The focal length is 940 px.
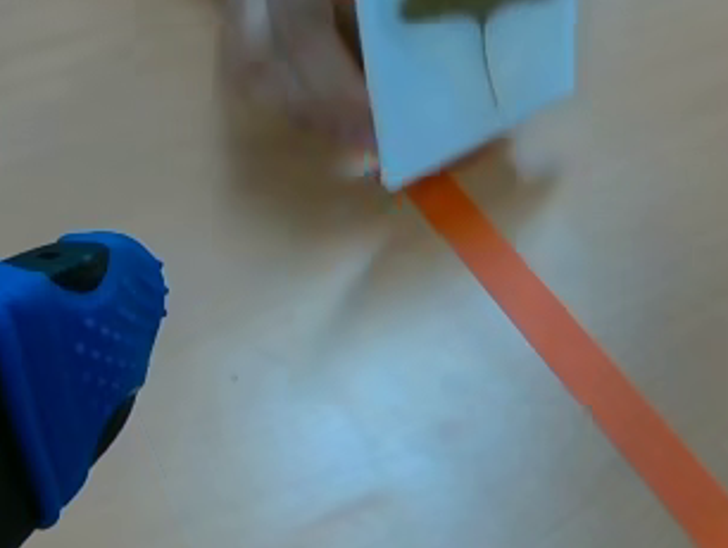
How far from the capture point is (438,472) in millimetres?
284

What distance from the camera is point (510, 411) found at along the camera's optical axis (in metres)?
0.298

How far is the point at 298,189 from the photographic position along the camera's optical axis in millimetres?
353

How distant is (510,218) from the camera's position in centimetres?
34.8

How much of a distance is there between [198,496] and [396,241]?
0.374ft

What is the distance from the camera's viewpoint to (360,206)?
34.9cm

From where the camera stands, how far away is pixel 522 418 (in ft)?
0.971

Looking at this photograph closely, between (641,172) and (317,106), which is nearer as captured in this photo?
(317,106)

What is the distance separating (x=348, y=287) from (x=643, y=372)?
0.104 meters

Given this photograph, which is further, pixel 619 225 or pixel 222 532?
pixel 619 225

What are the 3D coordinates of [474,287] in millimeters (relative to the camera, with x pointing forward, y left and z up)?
(327, -39, -4)

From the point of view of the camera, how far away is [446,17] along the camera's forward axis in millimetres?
299

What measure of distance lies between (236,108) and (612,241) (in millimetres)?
157

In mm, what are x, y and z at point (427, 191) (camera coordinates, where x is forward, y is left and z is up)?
(354, -24, 31)

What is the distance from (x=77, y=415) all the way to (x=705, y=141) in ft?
1.103

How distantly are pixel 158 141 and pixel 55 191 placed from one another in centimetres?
4.2

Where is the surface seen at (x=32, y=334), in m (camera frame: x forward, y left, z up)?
(0.091, 0.031, -0.006)

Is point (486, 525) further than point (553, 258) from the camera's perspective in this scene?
No

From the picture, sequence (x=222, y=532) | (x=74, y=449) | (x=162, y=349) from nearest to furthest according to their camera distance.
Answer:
(x=74, y=449) → (x=222, y=532) → (x=162, y=349)

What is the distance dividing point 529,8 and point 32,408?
262mm

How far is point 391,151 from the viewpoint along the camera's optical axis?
12.37 inches

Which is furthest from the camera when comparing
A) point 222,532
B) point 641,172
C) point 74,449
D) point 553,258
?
point 641,172

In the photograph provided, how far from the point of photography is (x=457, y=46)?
0.307 metres
